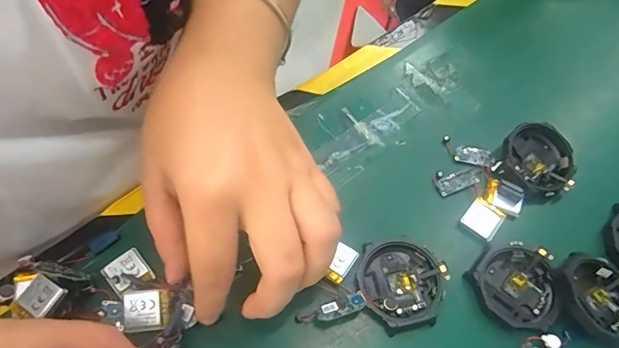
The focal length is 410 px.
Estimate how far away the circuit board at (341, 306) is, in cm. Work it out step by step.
Edges: (316, 317), (365, 300)
Real size ≈ 2.7 cm
Apparent size = √((365 − 316)² + (317 − 300)²) = 52 px
Distance from the camera = focal length × real size ÷ apparent size = 410 × 2.7 ÷ 52 = 21.3 cm
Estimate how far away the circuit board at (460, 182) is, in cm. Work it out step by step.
Edges: (435, 188), (481, 169)
Real size ≈ 3.2 cm
Apparent size = √((481 − 435)² + (188 − 169)²) = 50 px
Distance from the camera = focal length × real size ÷ apparent size = 410 × 3.2 ÷ 50 = 26.2 cm
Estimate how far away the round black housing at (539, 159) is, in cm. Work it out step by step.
Edges: (545, 122), (545, 196)
Real size ≈ 4.8 cm
Apparent size = 196 − 122 = 74 px
Distance from the camera = focal length × real size ÷ apparent size = 410 × 4.8 ÷ 74 = 26.6 cm
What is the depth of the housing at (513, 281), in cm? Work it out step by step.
Edges: (466, 277), (552, 277)
Real size ≈ 5.0 cm
Apparent size = 552 − 466 = 86 px
Distance from the camera = focal length × real size ÷ apparent size = 410 × 5.0 ÷ 86 = 23.8 cm
